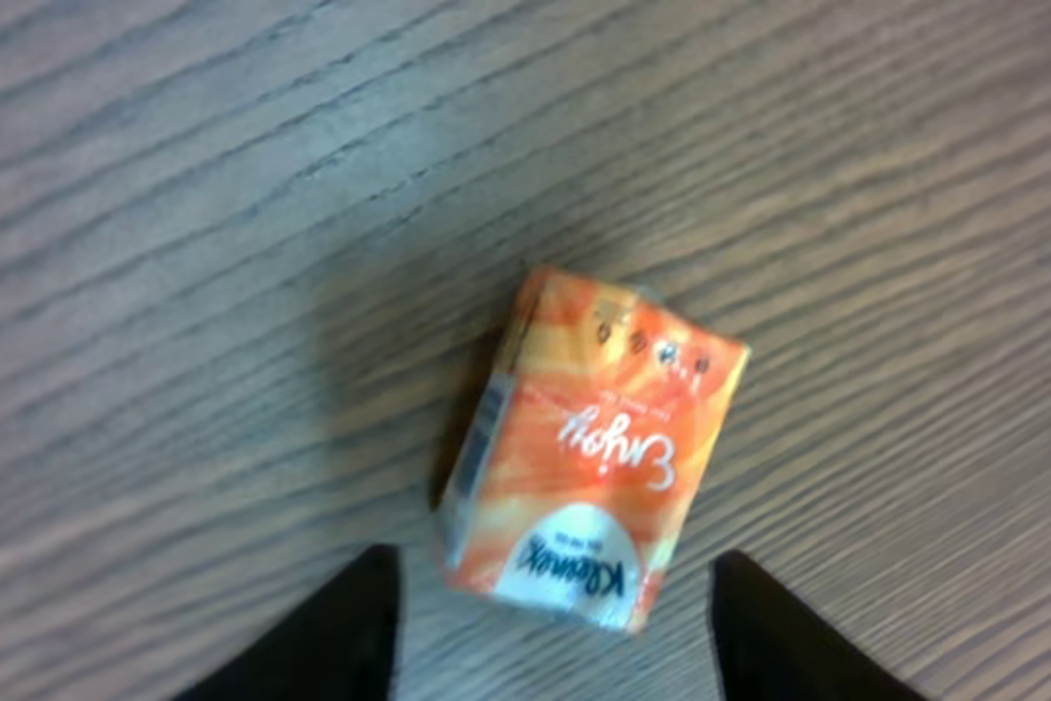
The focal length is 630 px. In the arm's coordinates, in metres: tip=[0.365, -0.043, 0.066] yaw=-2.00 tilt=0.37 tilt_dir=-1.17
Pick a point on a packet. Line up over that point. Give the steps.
Packet: pixel (575, 479)
Where the gripper would land: (509, 471)
Error right in the picture ≈ 0.014 m
Error up in the picture ≈ -0.002 m
Picture right, in the arm's axes = (cos(yaw), sin(yaw)) = (cos(-2.00), sin(-2.00)) = (-0.416, -0.909)
Picture up, in the arm's axes = (-sin(yaw), cos(yaw)) = (0.909, -0.416)
Move = error right × picture right + error up × picture up = 0.014 × (-0.416, -0.909) + (-0.002) × (0.909, -0.416) = (-0.008, -0.012) m
Goal = tip + move = (0.365, -0.043) + (-0.008, -0.012) = (0.357, -0.055) m
Distance to move = √((-0.008)² + (-0.012)²) = 0.014 m
Lined up before moving (within 0.02 m)? 0.014 < 0.02, so yes
